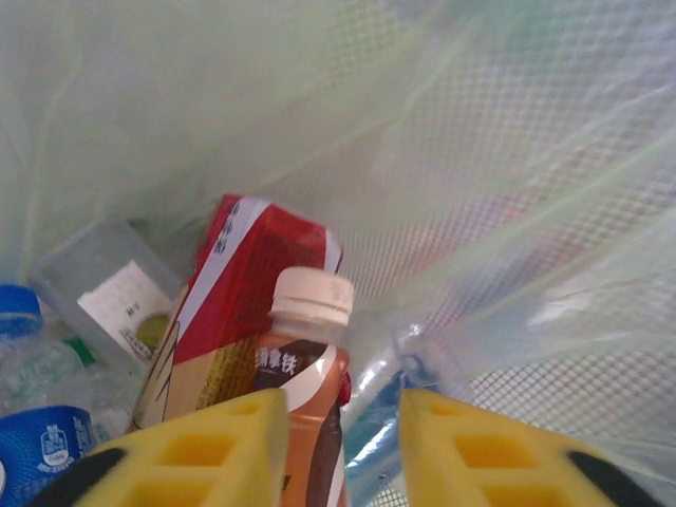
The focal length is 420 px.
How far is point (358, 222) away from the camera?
0.188 metres

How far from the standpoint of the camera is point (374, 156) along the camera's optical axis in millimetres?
151

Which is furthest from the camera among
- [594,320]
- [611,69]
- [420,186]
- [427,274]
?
[427,274]

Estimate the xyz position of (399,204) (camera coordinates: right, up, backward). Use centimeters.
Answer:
(2.4, 1.9, -16.3)

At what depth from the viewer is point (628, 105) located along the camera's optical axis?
0.301 feet

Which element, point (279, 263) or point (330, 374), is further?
point (279, 263)

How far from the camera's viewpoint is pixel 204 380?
0.539 feet

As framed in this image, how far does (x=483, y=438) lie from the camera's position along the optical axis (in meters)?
0.070

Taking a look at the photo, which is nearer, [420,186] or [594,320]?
[594,320]

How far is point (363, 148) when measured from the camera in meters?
0.150

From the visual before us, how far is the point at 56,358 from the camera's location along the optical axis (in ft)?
0.620

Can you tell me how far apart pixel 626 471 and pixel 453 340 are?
0.070 m

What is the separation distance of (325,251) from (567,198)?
10.8 cm

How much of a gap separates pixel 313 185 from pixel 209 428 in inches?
4.97

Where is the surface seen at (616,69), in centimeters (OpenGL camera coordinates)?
(6.0, 4.0, -8.9)

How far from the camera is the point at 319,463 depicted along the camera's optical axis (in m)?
0.141

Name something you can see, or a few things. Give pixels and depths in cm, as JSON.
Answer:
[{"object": "brown bottle", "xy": [308, 349], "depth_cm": 15.3}, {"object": "red carton", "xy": [238, 306], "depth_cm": 17.1}]

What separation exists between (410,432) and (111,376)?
7.67 inches
